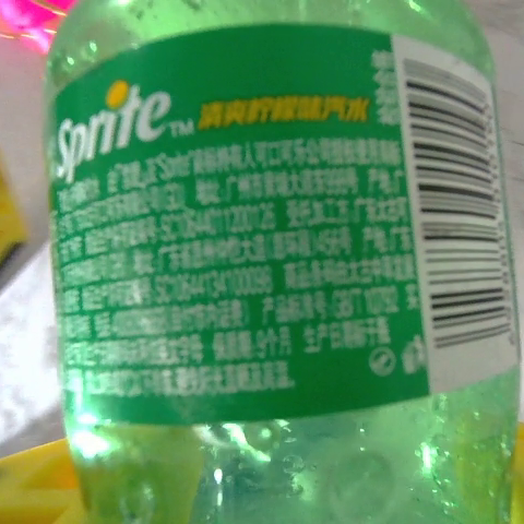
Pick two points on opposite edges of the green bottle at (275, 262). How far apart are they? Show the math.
Physical size ≈ 7.4 cm
Edge pixels: (54, 262), (510, 262)
Size in the image = 510 − 54 = 456 px
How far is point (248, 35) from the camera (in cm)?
5.6
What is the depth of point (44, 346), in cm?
46.5
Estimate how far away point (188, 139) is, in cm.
5.5
